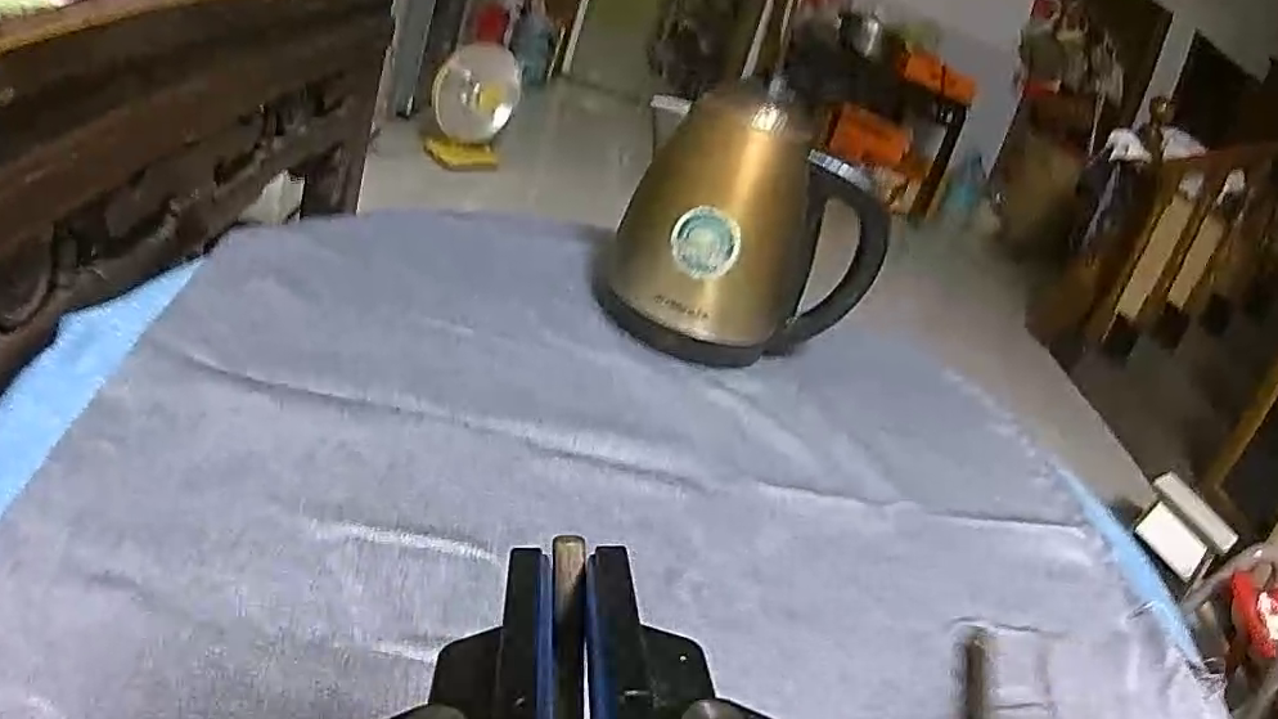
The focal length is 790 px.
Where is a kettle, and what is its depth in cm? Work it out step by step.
Position in the image: (701, 270)
Edge pixels: (661, 349), (818, 150)
Apparent size = √((818 − 661)² + (349 − 150)²) = 253 px
True size ≈ 20.1 cm
Distance = focal length × true size / apparent size = 790 × 20.1 / 253 = 62.8 cm
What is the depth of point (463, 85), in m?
2.563
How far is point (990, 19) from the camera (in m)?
4.034
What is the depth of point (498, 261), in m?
0.684
